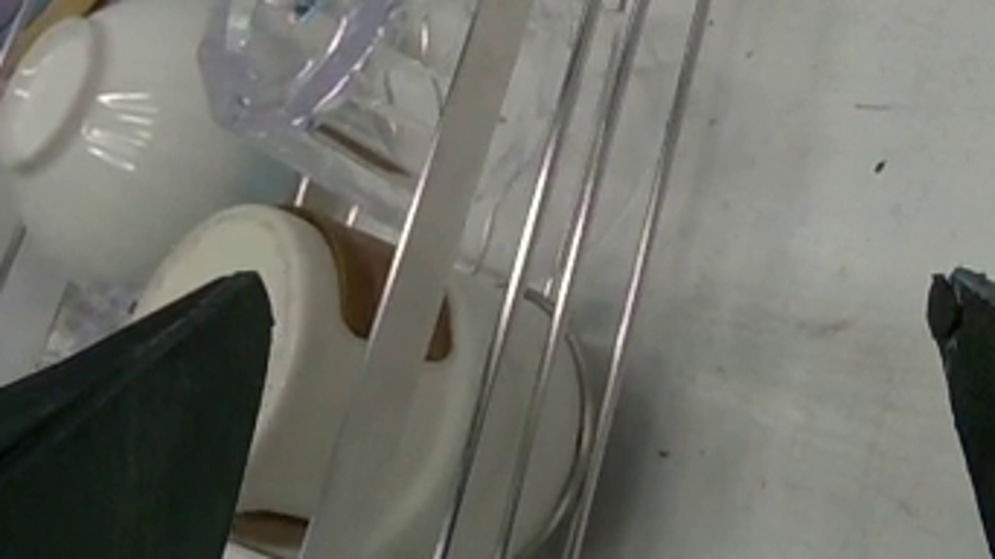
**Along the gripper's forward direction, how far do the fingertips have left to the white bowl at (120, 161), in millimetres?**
About 137mm.

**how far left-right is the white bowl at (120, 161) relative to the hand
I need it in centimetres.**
15.1cm left.

